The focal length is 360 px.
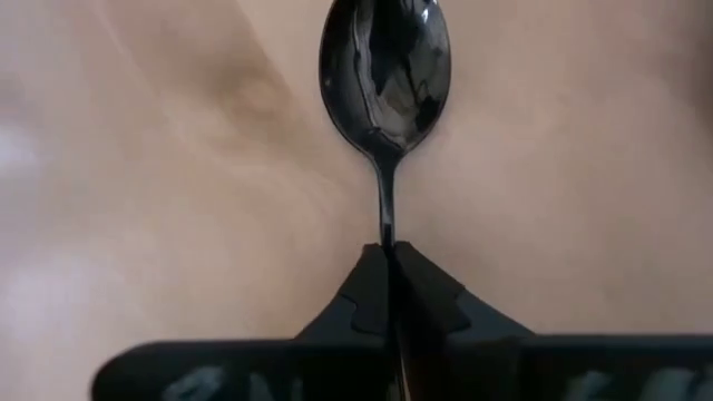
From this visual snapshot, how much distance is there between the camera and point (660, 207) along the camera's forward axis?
0.321 feet

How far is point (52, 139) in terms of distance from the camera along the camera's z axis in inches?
5.64

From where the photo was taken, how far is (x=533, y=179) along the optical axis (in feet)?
0.346

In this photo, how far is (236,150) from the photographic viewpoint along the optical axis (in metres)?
0.126

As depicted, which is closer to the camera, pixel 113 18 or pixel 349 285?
pixel 349 285

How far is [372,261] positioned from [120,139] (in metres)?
0.112

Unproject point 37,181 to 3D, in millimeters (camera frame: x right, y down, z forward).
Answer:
(-128, -8, 143)

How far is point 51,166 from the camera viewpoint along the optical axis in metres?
0.142

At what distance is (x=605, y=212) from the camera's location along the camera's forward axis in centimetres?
10.1

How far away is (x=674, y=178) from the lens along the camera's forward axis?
0.098 meters

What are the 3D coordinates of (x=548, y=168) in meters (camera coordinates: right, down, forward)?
(0.057, -0.010, 0.105)

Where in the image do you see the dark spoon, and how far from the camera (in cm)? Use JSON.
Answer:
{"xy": [383, 72], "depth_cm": 10.7}

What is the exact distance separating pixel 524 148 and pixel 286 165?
0.246 feet

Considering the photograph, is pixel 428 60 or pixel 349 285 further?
pixel 428 60

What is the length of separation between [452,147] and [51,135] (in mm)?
156

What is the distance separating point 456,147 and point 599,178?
0.135ft

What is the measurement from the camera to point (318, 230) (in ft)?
0.384

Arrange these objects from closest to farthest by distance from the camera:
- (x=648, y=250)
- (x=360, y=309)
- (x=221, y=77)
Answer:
(x=360, y=309) → (x=648, y=250) → (x=221, y=77)
